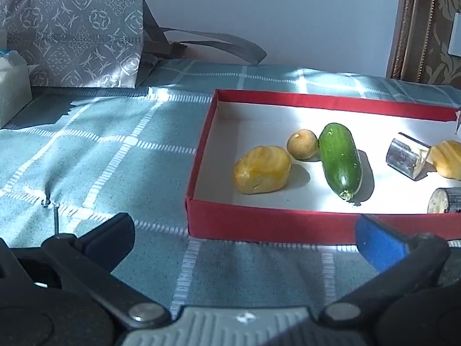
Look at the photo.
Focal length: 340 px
> I'm wondering whether the cucumber at pixel (340,160) is less wide than 7cm. (Y/N)
Y.
> How far away does the counter at pixel (32,164) sit from the point where this was shot (cm)?
About 26.7cm.
> Between the counter at pixel (32,164) and the red tray at pixel (323,228), what's the distance (cm)?
About 26.0cm.
> Let me know the depth of the cucumber at pixel (340,160). Answer in cm.
About 25.9cm.
